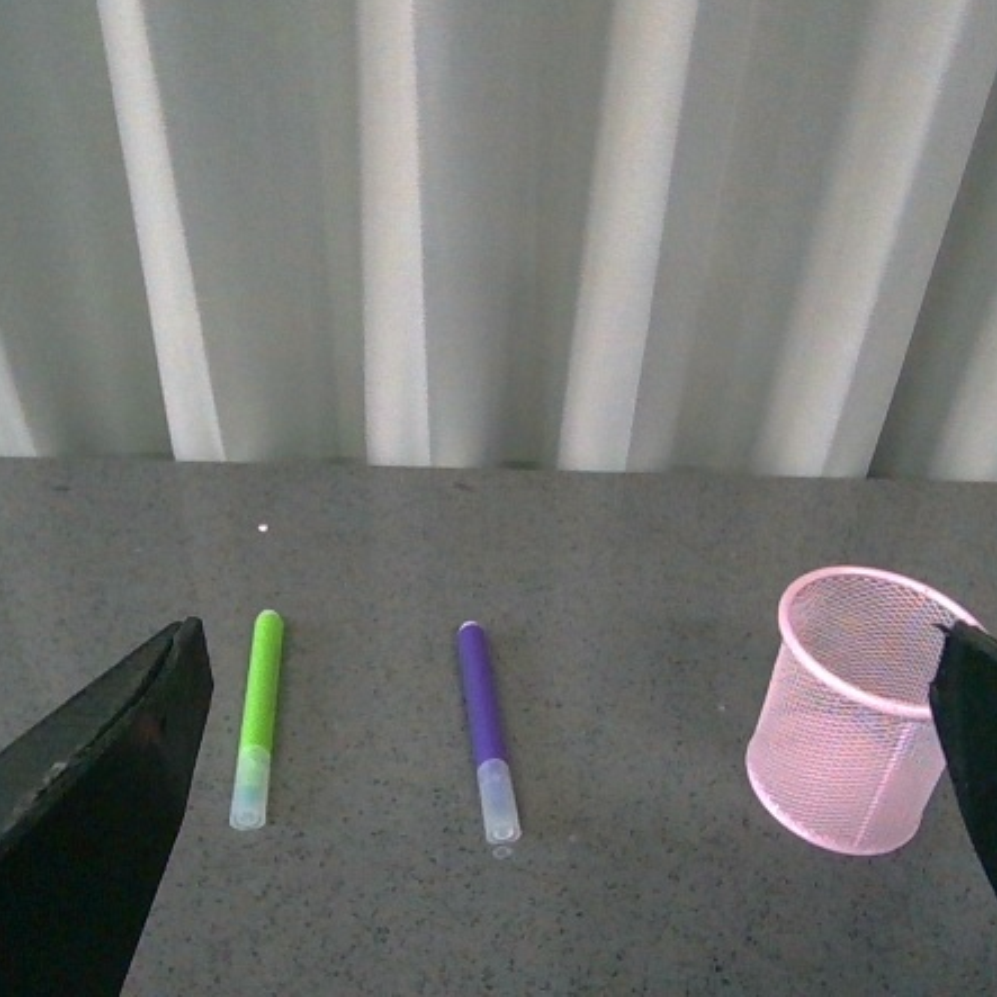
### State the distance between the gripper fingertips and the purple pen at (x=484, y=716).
36.0 centimetres

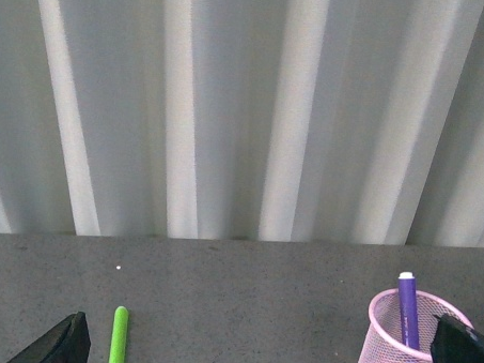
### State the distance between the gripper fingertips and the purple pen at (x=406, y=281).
34.1 centimetres

